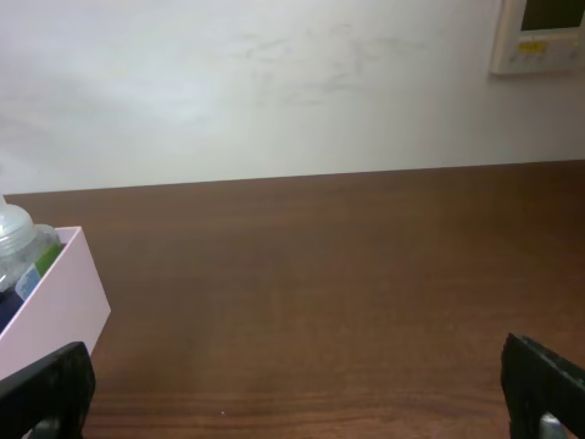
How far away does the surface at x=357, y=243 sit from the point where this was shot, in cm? approx. 45.3cm
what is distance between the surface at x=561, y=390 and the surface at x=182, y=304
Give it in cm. approx. 33.8cm
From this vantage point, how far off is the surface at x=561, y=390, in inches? approx. 3.0in
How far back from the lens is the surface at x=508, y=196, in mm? approx. 539mm
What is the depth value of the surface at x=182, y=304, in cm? approx. 37.2cm
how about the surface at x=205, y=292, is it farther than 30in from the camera no
